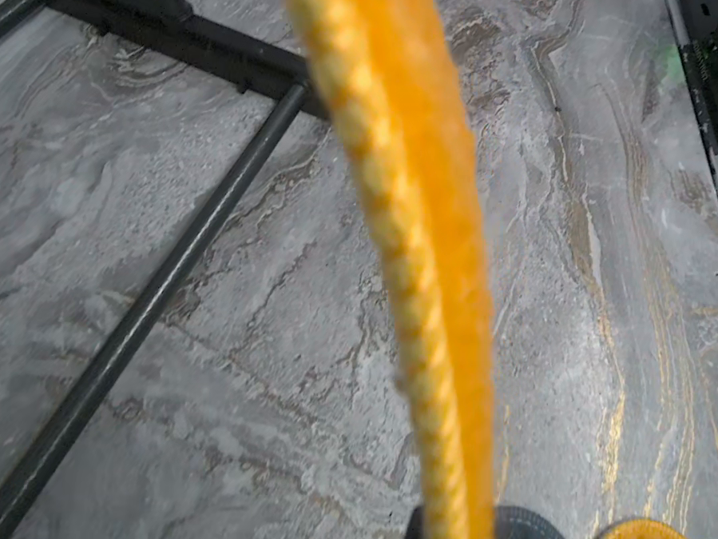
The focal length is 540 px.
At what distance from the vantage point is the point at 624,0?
0.421m

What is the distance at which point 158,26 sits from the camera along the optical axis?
0.372m

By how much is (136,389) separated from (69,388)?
0.095 ft

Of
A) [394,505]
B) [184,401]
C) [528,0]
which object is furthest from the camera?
[528,0]

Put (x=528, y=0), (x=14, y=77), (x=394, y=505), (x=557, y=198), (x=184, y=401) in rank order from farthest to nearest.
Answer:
1. (x=528, y=0)
2. (x=14, y=77)
3. (x=557, y=198)
4. (x=184, y=401)
5. (x=394, y=505)

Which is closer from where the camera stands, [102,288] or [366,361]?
[366,361]

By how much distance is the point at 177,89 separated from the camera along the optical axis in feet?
1.208

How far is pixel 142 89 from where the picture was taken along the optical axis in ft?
1.206

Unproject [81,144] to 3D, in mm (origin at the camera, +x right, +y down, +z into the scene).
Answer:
(-157, -70, 347)

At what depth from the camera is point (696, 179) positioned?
334mm

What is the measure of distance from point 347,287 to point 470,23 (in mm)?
234

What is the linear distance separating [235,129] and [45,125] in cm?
10.5

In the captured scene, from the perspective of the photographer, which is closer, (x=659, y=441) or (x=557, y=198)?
(x=659, y=441)

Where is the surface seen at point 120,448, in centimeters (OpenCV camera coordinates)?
(-10.1, 7.3, 26.9)

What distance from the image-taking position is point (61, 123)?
354 mm

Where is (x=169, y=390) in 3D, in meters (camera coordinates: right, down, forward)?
(-0.085, 0.052, 0.280)

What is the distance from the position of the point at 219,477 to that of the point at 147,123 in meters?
0.205

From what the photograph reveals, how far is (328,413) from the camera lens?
0.893 ft

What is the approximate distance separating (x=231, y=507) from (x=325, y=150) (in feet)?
0.634

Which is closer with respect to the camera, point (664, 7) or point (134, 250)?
point (134, 250)

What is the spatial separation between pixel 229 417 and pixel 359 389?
0.199 feet

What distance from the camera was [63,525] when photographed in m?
0.256

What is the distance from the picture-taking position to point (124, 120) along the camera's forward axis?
356 millimetres
